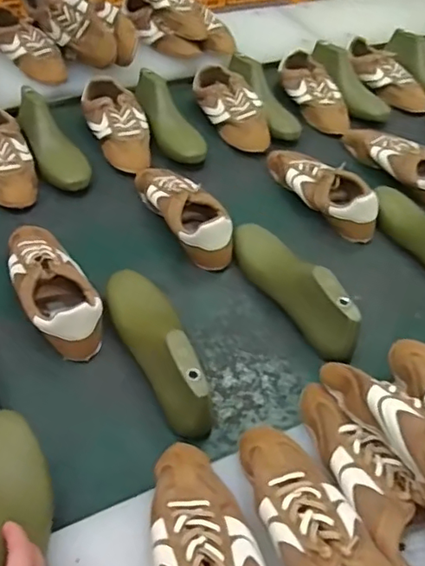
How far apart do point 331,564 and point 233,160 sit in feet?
2.632

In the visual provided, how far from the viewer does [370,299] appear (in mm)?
918

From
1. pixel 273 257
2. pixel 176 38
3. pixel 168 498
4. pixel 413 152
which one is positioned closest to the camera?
pixel 168 498

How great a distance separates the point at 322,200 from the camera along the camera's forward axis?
972mm

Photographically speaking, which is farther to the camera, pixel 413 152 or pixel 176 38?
pixel 176 38

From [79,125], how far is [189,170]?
236mm

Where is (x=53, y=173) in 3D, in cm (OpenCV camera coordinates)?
(-27.8, -19.1, 94.5)

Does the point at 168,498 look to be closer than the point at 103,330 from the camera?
Yes

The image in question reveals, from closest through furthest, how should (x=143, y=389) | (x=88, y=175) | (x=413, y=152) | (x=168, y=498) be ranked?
(x=168, y=498), (x=143, y=389), (x=88, y=175), (x=413, y=152)

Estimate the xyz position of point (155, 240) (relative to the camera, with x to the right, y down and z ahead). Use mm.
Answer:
(-97, -72, 924)

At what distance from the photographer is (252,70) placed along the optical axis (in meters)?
1.186

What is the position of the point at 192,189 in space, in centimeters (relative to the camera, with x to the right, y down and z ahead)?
(-3.5, -15.4, 92.1)

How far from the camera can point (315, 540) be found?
0.508 meters

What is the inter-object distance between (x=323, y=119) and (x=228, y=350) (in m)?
0.660

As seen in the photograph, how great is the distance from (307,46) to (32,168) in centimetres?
79.6

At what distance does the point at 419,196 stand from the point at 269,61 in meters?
0.504

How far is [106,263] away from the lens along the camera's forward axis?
2.839ft

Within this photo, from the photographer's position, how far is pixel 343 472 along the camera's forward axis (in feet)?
1.905

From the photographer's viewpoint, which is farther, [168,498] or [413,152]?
[413,152]

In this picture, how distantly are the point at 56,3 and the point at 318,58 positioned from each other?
1.994 ft

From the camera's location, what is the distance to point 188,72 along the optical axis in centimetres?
130.0

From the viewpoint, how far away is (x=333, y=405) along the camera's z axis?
63.6 centimetres

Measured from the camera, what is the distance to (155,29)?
1.265 meters
